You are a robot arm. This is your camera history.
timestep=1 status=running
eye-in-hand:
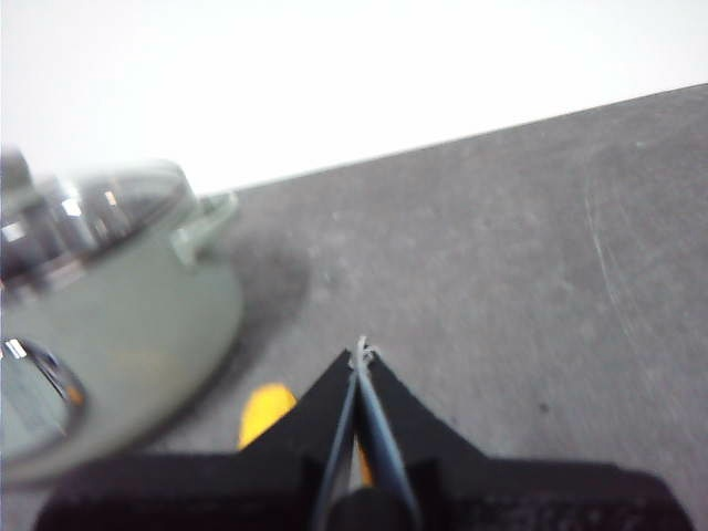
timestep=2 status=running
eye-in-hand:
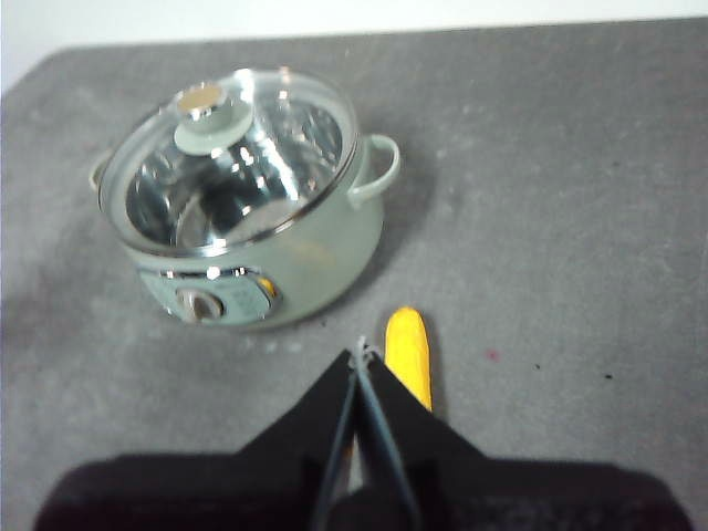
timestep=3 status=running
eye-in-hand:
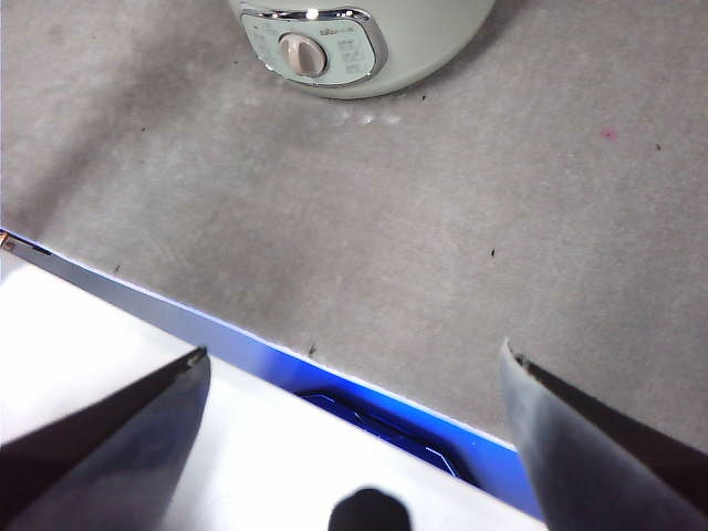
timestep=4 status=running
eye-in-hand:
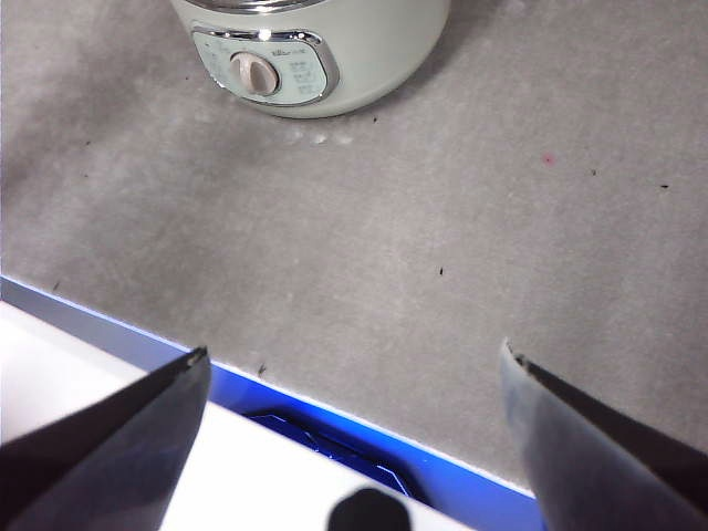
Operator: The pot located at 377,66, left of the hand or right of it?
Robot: right
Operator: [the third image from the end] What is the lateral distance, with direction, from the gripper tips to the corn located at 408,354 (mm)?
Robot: 37 millimetres to the right
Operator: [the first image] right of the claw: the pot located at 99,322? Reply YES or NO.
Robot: NO
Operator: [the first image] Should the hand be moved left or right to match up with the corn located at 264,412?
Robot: left
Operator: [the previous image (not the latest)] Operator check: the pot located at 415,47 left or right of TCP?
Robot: right
